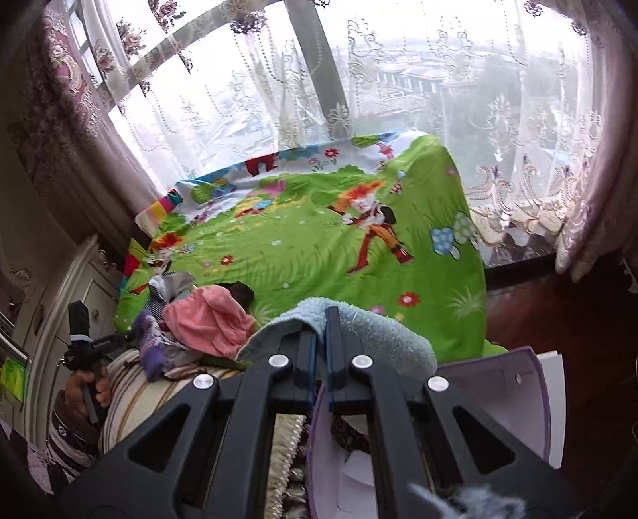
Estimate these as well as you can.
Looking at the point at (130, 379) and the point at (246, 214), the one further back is the point at (246, 214).
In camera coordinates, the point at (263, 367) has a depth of 7cm.
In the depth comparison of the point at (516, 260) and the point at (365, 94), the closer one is the point at (365, 94).
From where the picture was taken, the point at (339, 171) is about 66cm away.
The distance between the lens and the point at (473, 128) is 58cm.
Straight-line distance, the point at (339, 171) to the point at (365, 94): 24cm.
